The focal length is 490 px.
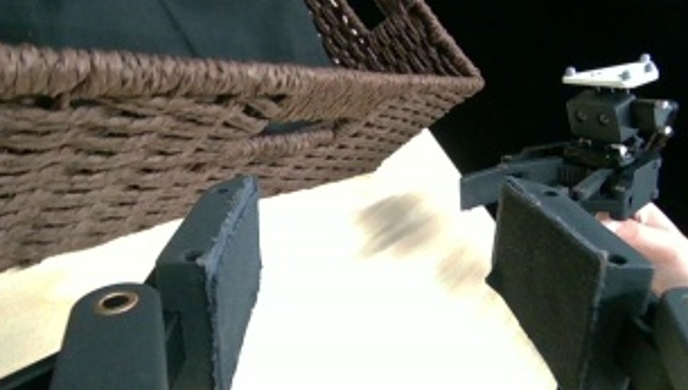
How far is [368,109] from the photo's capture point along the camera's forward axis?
0.248 metres

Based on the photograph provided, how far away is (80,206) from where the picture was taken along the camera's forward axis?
0.170 m

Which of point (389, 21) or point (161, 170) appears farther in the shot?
point (389, 21)

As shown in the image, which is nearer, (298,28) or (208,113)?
(208,113)

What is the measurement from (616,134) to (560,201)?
28.9cm

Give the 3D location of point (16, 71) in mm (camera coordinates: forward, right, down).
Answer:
(94, -65, -24)

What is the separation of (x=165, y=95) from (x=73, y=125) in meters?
0.025

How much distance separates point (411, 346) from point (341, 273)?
0.226 feet

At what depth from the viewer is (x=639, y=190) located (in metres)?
0.316

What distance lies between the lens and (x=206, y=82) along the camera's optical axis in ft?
0.450

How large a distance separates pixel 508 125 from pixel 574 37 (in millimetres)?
265

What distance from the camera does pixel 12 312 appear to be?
0.181 meters

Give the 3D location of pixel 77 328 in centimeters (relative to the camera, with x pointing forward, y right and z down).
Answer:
(6.0, -3.3, 1.6)

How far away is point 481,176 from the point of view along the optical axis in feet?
1.126

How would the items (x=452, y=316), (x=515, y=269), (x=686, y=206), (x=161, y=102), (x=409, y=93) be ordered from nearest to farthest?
1. (x=515, y=269)
2. (x=161, y=102)
3. (x=409, y=93)
4. (x=452, y=316)
5. (x=686, y=206)

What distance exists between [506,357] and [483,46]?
1.057 metres

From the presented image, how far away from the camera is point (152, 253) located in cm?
23.6

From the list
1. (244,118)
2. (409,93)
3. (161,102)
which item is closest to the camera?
(161,102)

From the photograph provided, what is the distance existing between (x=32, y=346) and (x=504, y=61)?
129.0 cm

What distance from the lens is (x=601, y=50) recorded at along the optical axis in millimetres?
1158

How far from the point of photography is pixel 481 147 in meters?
1.367

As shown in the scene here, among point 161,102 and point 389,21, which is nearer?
point 161,102

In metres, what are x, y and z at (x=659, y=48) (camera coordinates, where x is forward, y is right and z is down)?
(1.096, 0.710, -0.330)
